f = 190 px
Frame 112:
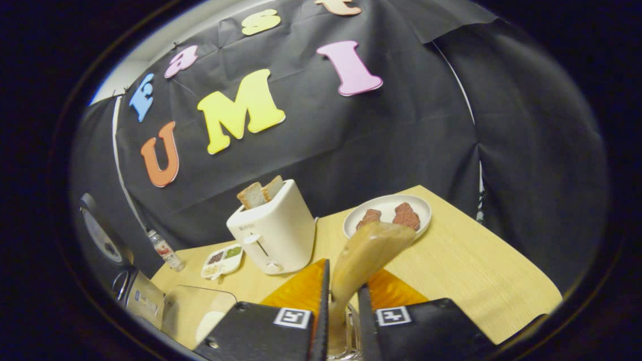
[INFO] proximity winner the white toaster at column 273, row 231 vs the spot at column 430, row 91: The white toaster at column 273, row 231
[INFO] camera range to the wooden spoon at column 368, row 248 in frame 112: 8.0cm
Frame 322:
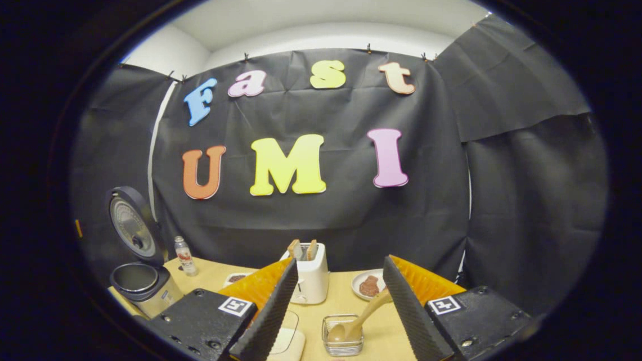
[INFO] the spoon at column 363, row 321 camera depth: 22.8cm
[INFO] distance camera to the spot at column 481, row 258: 53.2cm
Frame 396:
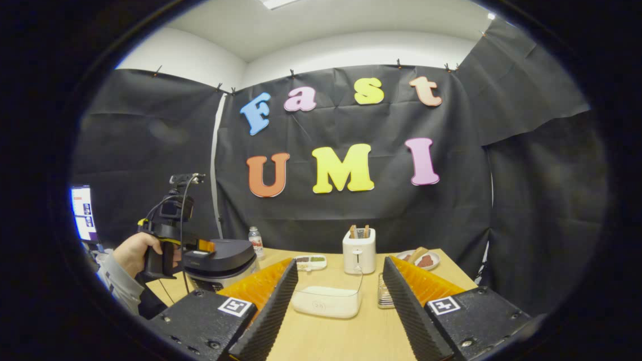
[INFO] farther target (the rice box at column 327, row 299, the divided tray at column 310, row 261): The divided tray
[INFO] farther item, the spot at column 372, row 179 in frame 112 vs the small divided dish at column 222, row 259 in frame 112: The spot at column 372, row 179 in frame 112
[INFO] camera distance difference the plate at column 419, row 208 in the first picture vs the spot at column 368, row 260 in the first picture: 28.3cm
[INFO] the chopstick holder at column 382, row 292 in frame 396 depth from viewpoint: 37.3cm
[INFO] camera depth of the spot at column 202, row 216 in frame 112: 67.3cm
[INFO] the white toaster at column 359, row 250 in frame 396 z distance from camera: 60.6cm
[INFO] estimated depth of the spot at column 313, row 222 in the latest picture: 103.5cm
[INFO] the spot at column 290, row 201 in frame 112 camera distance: 37.6cm
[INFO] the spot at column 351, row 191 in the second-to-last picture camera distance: 78.2cm
